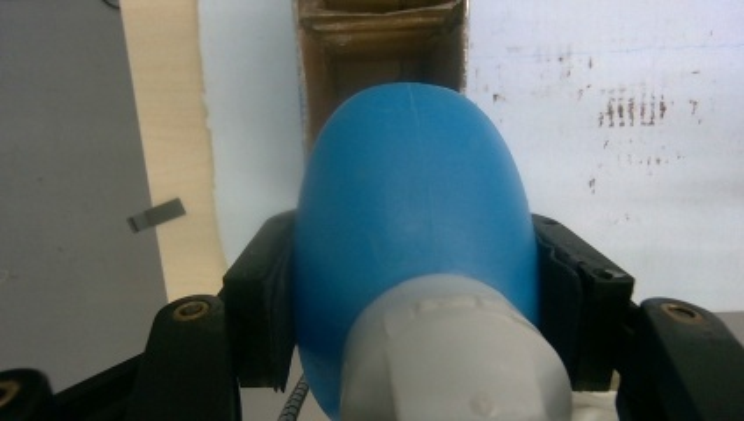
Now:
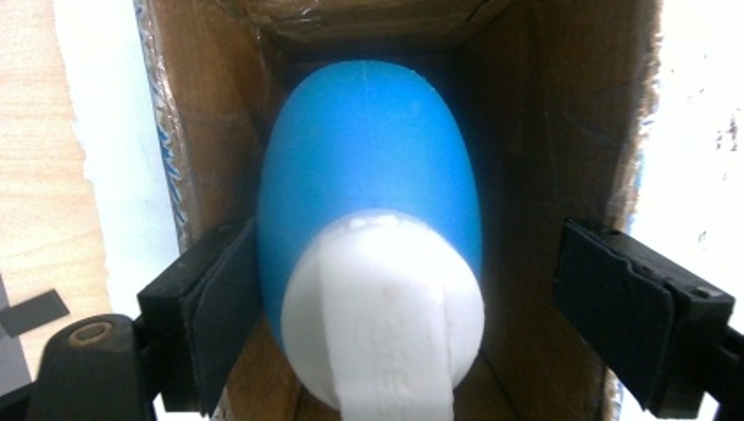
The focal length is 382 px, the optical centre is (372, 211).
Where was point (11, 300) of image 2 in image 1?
[153, 203]
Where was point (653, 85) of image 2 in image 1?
[462, 77]
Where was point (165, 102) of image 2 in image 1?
[300, 79]
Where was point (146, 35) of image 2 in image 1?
[296, 57]
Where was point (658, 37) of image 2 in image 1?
[462, 61]
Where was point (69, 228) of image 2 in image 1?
[191, 159]
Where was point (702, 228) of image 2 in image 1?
[589, 176]
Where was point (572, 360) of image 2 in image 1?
hidden
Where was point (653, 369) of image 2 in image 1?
on the gripper
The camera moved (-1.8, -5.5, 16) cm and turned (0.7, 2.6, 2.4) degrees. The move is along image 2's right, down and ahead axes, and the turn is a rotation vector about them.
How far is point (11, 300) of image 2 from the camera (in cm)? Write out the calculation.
In image 1: (153, 203)
Lens distortion: small
Corrected for the turn = (153, 203) rotated by (-0.7, -2.6, -2.4) degrees = (129, 217)
Parallax in x = 129 − 11 = 118 px
Pixels from centre = 129 − 372 = -243 px
Depth = (focal length × move right − pixels from centre × move ahead) ÷ parallax = (382 × (-1.8) − (-243) × 16) ÷ 118 = (-687.6 − (-3888)) ÷ 118 = 3200.4 ÷ 118 = 27.1 cm
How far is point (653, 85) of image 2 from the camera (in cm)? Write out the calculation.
In image 1: (462, 77)
Lens distortion: small
Corrected for the turn = (462, 77) rotated by (-0.7, -2.6, -2.4) degrees = (438, 80)
Parallax in x = 438 − 653 = -215 px
Pixels from centre = 438 − 372 = 66 px
Depth = (focal length × move right − pixels from centre × move ahead) ÷ parallax = (382 × (-1.8) − 66 × 16) ÷ (-215) = (-687.6 − 1056) ÷ (-215) = -1743.6 ÷ (-215) = 8.1 cm
